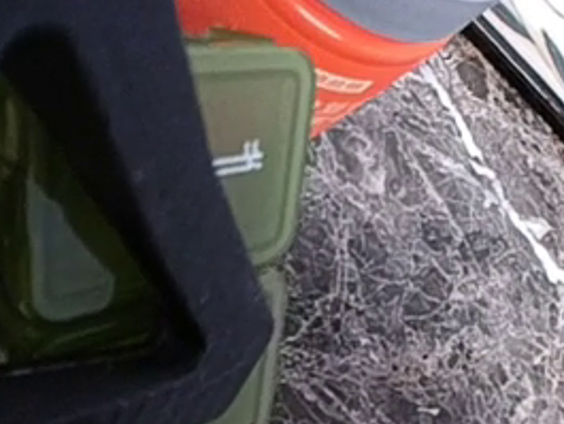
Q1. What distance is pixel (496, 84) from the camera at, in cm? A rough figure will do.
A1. 27 cm from the camera.

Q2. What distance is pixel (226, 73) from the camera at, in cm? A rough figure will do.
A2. 8 cm from the camera.

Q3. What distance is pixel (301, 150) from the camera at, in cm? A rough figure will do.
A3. 9 cm from the camera.

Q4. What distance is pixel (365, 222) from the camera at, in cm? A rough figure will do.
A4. 22 cm from the camera.

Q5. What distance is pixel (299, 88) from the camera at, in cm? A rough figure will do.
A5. 8 cm from the camera.

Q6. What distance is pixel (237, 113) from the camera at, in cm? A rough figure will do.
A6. 8 cm from the camera.

